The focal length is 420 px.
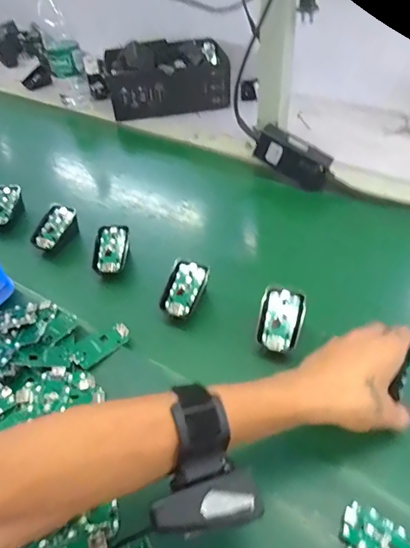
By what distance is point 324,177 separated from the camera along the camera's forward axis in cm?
63.2

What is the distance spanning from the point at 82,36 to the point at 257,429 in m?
1.35

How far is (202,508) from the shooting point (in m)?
0.26

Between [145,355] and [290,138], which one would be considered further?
[290,138]

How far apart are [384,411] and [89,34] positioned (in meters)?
1.36

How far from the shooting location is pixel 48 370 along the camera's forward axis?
0.41m

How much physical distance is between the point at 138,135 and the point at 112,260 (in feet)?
1.44

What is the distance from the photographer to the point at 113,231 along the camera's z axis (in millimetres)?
550

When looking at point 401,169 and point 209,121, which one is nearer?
point 401,169

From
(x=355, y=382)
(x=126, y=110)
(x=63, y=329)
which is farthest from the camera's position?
(x=126, y=110)

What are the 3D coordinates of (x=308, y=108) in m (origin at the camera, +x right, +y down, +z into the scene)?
(0.205, -0.326, 0.819)

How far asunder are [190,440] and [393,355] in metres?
0.19

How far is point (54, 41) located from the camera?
2.793ft

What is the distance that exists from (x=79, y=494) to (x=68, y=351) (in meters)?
0.21

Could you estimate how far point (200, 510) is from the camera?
26.1 cm

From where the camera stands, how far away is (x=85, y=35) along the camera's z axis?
1265 mm

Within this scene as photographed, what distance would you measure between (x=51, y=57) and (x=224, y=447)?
855mm

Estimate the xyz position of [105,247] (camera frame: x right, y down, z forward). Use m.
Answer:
(-0.130, -0.034, 0.540)

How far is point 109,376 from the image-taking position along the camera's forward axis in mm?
449

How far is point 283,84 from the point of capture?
2.034 feet

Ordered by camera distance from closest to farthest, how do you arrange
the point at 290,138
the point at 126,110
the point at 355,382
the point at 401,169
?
the point at 355,382 → the point at 290,138 → the point at 401,169 → the point at 126,110

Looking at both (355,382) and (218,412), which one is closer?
(218,412)

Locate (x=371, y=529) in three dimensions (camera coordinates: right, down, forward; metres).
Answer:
(0.127, 0.194, 0.317)
